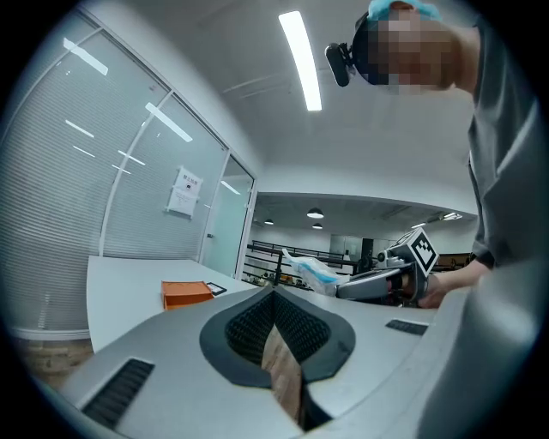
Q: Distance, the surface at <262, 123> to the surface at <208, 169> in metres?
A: Roughly 1.93 metres
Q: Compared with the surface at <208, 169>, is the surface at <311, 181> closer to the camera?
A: No
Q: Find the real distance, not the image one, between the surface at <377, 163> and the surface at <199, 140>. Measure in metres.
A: Roughly 3.13 metres
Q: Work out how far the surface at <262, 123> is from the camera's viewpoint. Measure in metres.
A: Roughly 2.53 metres
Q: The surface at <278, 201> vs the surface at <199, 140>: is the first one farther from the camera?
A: Yes
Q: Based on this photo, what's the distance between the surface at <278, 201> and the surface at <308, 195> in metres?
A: Roughly 3.31 metres
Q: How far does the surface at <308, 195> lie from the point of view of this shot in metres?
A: Roughly 2.51 metres
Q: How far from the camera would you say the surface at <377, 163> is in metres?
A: Roughly 2.11 metres
